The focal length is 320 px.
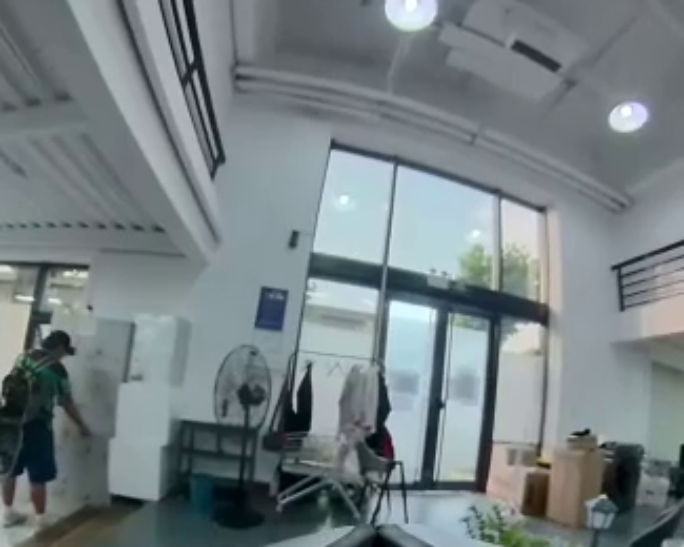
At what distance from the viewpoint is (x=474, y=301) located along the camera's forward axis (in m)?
4.046

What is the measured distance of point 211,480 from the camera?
2.213 meters

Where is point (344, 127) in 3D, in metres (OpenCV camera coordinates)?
(0.011, -1.981, 4.367)

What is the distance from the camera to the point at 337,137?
4.494 m

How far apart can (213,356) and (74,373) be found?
4.395ft

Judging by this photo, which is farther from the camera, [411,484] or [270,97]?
[270,97]

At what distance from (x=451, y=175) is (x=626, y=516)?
16.795 feet

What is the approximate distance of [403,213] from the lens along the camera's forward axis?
432.8 centimetres

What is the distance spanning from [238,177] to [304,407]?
274.6 centimetres

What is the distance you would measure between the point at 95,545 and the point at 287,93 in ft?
15.854

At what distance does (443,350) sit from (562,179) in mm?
3277

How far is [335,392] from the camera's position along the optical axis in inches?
128.42

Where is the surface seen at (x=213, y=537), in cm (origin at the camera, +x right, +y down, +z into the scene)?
(-93.5, 171.6, 159.6)

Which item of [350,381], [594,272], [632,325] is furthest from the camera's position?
[594,272]

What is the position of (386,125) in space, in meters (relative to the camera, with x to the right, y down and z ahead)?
(0.574, -2.068, 4.434)

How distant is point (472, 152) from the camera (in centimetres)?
450.2

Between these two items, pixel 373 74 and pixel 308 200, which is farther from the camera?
pixel 373 74

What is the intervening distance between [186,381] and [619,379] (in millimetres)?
5937

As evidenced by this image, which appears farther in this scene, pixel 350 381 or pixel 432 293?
pixel 432 293

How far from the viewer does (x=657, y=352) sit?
12.269 feet

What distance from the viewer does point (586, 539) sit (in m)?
1.644

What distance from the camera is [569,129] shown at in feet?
14.804

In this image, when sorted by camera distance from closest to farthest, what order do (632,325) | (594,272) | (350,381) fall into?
1. (350,381)
2. (632,325)
3. (594,272)
